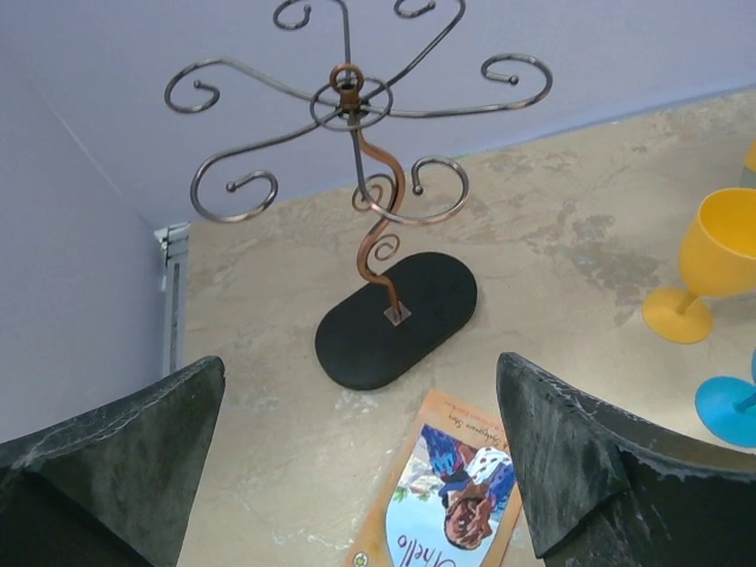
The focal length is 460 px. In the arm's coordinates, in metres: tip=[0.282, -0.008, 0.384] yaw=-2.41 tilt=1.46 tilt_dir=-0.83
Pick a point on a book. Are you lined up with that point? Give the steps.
Book: at (444, 510)
Spot straight below the gripper: (421, 531)
Error right in the picture ≈ 0.024 m
Error up in the picture ≈ 0.018 m
Picture right, in the arm's axes = (cos(yaw), sin(yaw)) = (cos(-2.41), sin(-2.41)) = (-0.744, -0.668)
Picture up, in the arm's axes = (-sin(yaw), cos(yaw)) = (0.668, -0.744)
Move = error right * picture right + error up * picture up = 0.024 * (-0.744, -0.668) + 0.018 * (0.668, -0.744) = (-0.006, -0.029) m
Target = tip + move = (0.282, -0.008) + (-0.006, -0.029) = (0.276, -0.037) m
Distance to move = sqrt((-0.006)^2 + (-0.029)^2) = 0.030 m
Lined up (within 0.02 m)? 0.030 >= 0.02, so no
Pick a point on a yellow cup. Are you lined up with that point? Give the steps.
Yellow cup: at (717, 251)
Spot straight below the gripper: (421, 531)
Error right in the picture ≈ 0.278 m
Error up in the picture ≈ 0.188 m
Picture right, in the arm's axes = (cos(yaw), sin(yaw)) = (cos(-2.41), sin(-2.41)) = (-0.744, -0.668)
Picture up, in the arm's axes = (-sin(yaw), cos(yaw)) = (0.668, -0.744)
Move = error right * picture right + error up * picture up = 0.278 * (-0.744, -0.668) + 0.188 * (0.668, -0.744) = (-0.081, -0.326) m
Target = tip + move = (0.282, -0.008) + (-0.081, -0.326) = (0.201, -0.334) m
Distance to move = sqrt((-0.081)^2 + (-0.326)^2) = 0.336 m
Lined up (within 0.02 m)? 0.336 >= 0.02, so no
